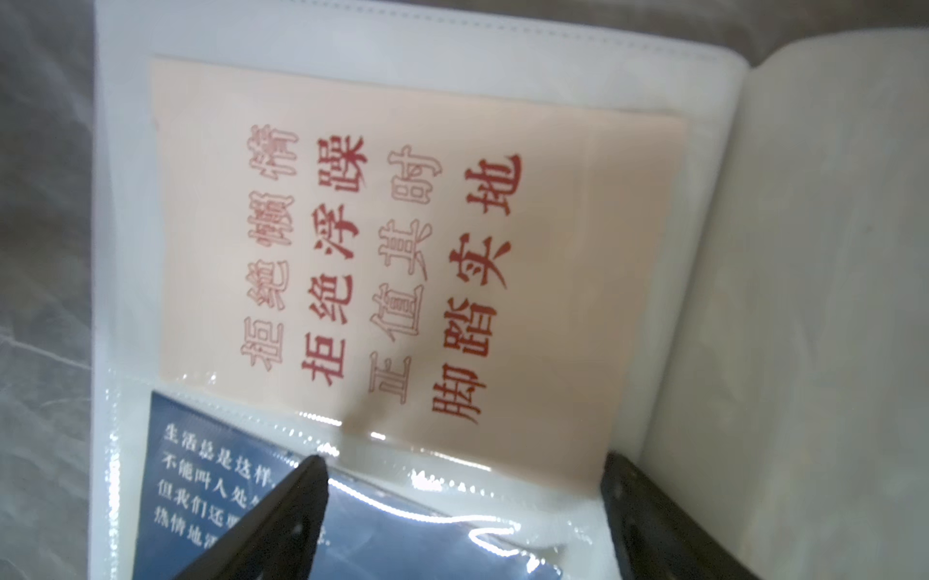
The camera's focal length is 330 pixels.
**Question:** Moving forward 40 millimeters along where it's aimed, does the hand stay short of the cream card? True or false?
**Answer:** false

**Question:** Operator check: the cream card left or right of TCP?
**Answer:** left

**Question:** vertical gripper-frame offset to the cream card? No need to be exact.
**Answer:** 57 millimeters up

